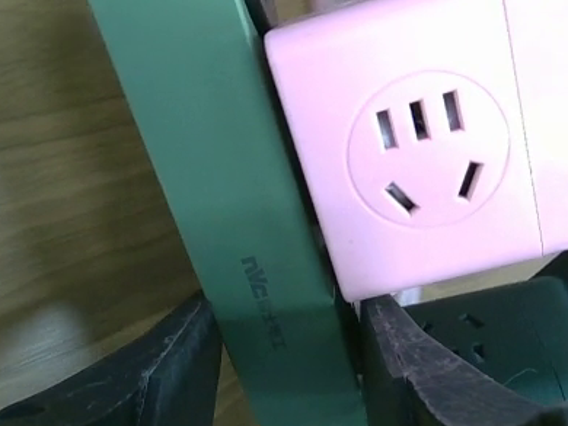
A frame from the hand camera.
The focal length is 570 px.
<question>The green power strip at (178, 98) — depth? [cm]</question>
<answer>11.3 centimetres</answer>
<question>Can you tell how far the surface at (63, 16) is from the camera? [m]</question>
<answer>0.158 metres</answer>
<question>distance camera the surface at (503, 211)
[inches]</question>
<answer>4.5 inches</answer>
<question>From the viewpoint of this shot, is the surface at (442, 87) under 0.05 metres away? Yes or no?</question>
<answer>no</answer>
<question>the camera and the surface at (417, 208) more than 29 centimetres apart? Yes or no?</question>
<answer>no</answer>
